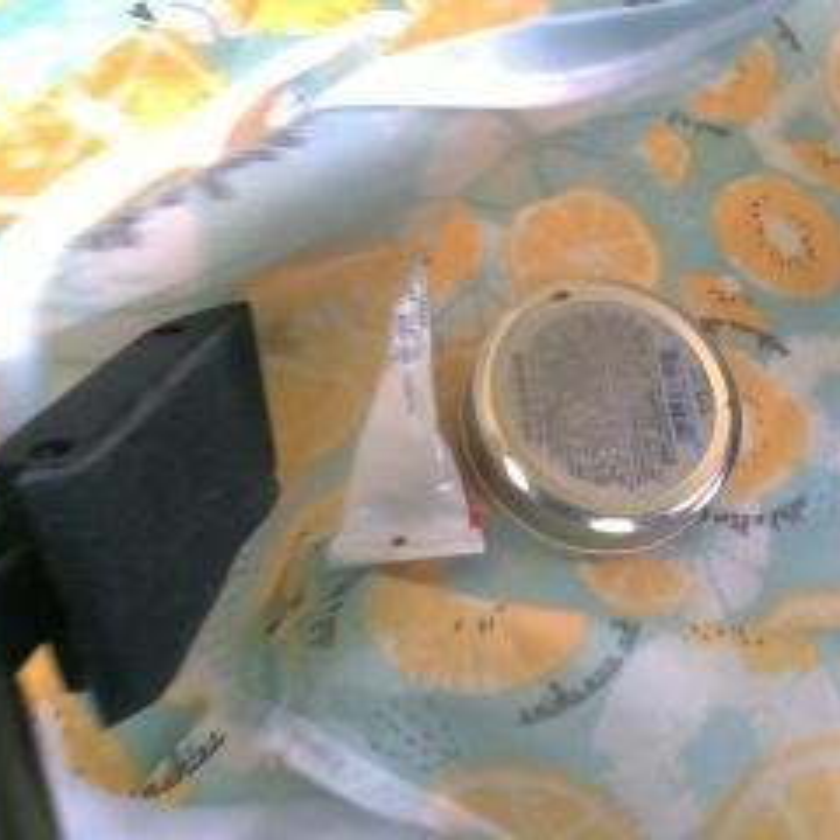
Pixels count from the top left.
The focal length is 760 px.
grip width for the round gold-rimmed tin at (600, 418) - 7 cm
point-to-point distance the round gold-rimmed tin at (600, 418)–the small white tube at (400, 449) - 5 cm
